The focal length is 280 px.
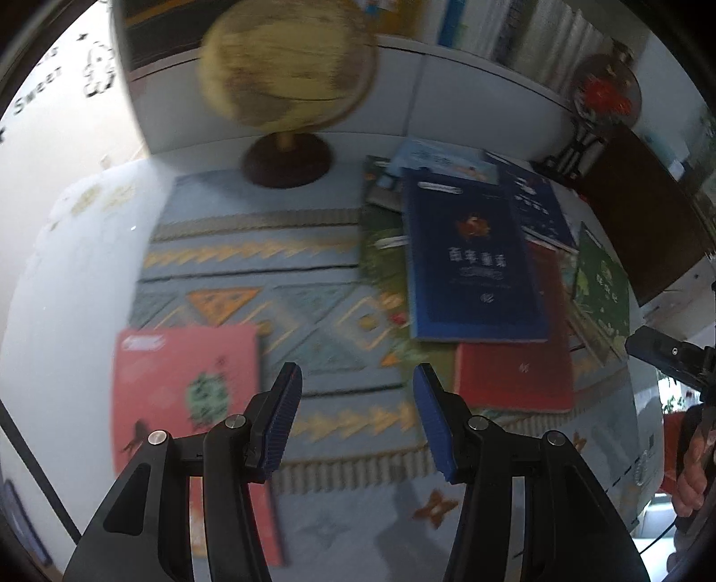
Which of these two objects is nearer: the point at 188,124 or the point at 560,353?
the point at 560,353

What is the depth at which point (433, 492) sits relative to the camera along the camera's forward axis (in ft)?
0.646

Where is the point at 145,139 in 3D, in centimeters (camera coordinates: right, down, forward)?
(-39.5, -29.8, 33.6)

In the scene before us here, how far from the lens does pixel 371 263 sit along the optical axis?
287mm

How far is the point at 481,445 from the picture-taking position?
0.216 ft

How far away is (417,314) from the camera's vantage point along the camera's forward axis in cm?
24.7

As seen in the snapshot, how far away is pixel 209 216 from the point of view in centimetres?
30.8

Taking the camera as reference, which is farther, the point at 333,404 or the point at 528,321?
the point at 528,321

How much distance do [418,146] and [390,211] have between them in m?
0.180

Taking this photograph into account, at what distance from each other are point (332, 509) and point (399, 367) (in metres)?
0.146

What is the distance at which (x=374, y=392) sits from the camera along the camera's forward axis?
0.237m

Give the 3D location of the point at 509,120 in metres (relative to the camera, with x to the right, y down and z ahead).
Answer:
(0.307, -0.352, 0.399)

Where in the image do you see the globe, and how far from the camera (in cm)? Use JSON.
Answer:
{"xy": [287, 81], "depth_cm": 18.7}

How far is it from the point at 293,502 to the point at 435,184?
1.259 feet

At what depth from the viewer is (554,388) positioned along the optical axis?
238 mm

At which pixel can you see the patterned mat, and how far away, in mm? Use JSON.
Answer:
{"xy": [287, 296], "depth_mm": 270}

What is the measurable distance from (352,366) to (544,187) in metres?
0.513

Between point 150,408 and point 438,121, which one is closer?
point 150,408

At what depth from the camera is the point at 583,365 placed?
268 millimetres
